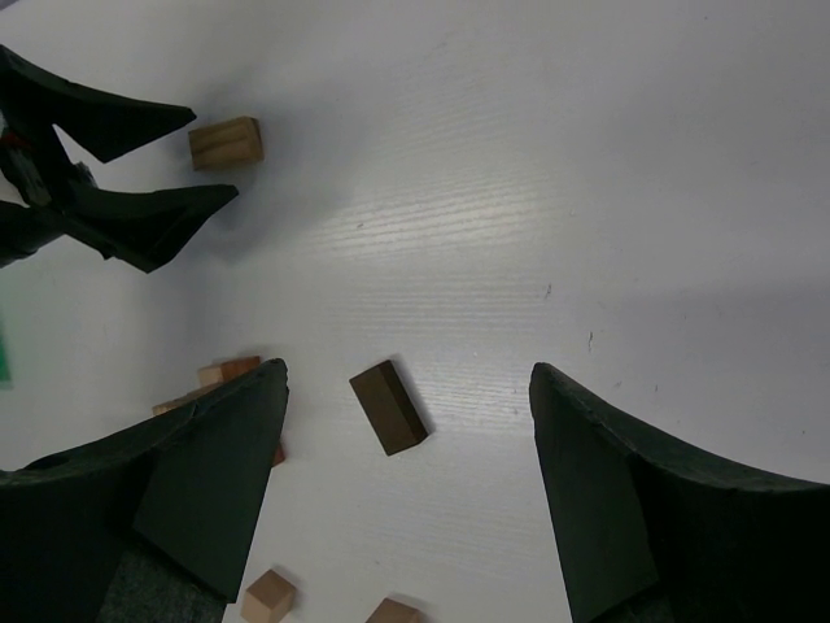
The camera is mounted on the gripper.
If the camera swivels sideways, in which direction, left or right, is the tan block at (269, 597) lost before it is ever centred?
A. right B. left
A
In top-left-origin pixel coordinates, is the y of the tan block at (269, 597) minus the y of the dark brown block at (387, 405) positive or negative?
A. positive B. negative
A
